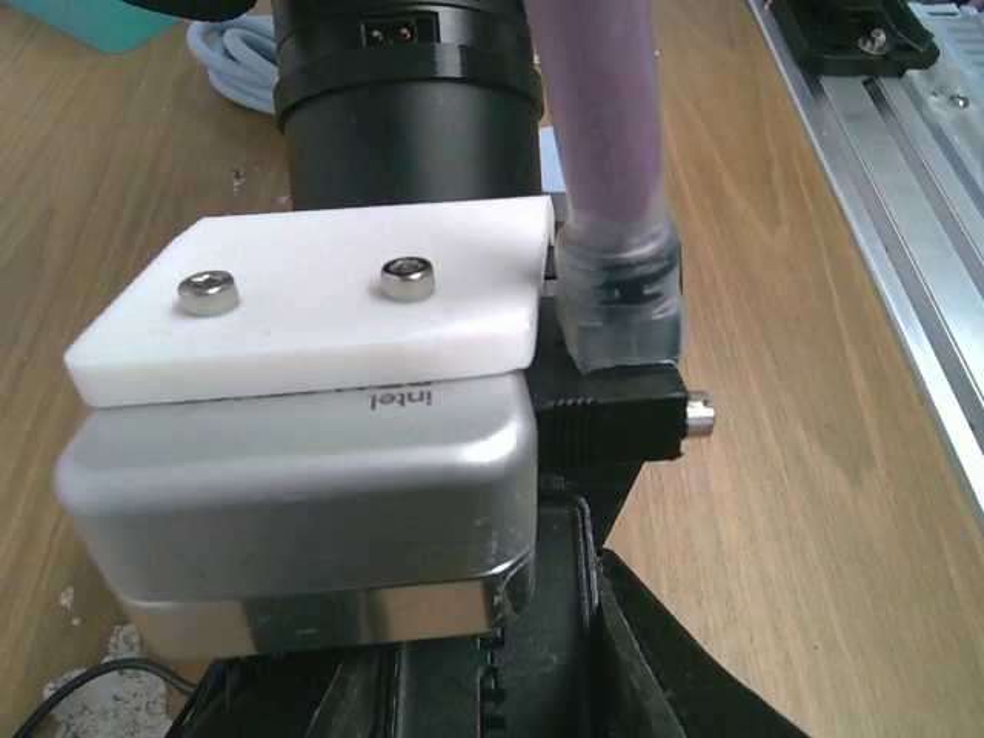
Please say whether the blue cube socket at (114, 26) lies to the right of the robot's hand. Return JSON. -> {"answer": false}
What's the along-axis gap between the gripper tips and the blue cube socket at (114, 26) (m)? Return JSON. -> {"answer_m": 0.27}
